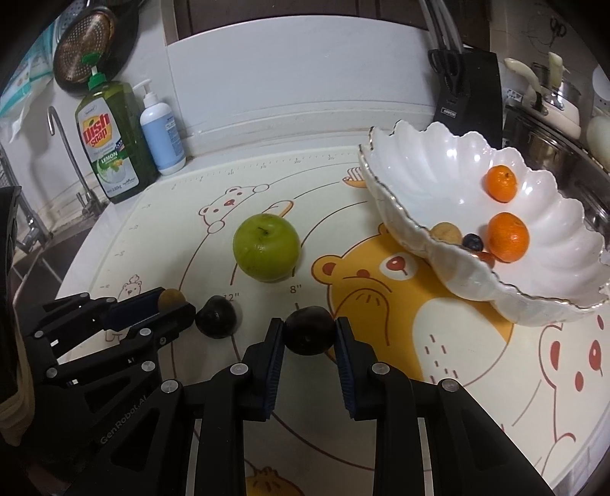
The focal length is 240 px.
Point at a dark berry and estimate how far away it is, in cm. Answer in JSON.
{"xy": [473, 241], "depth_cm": 16.1}
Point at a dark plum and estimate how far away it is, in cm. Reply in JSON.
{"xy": [310, 335], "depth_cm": 10.8}
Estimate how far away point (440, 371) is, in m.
0.120
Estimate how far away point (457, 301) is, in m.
0.152
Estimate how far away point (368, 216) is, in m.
0.224
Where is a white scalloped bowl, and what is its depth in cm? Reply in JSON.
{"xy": [427, 179], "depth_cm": 24.5}
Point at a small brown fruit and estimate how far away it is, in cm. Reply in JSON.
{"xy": [445, 233], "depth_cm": 15.8}
